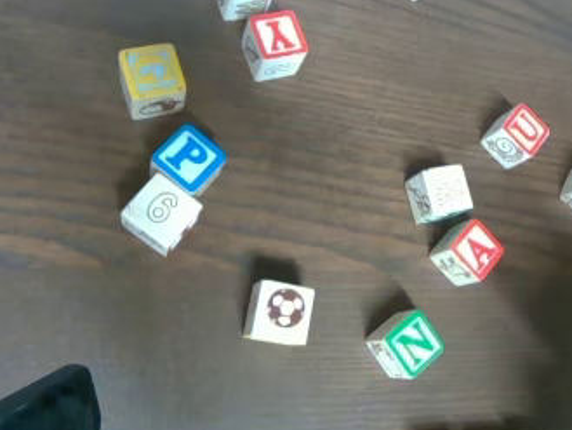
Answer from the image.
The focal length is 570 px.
dist point (155, 159) to point (284, 242) (cm)? Return JSON.

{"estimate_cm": 9.0}

Depth reading at point (505, 213) (cm)? Return JSON.

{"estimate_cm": 39.1}

What distance is there between point (505, 213) and point (421, 11) (cm)? Return JSON.

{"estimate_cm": 16.6}

camera to point (440, 167) distance pls
Report lengths in cm. Return JSON.

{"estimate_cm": 35.2}

Compared with point (421, 11), is point (155, 159) closer to the camera? Return JSON.

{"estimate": true}

Checking: how far is point (440, 167) from point (564, 180) (cm)? Return JSON.

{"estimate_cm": 12.9}

what is distance of point (284, 242) to the camera
Report lengths in cm. Return JSON.

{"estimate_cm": 34.9}

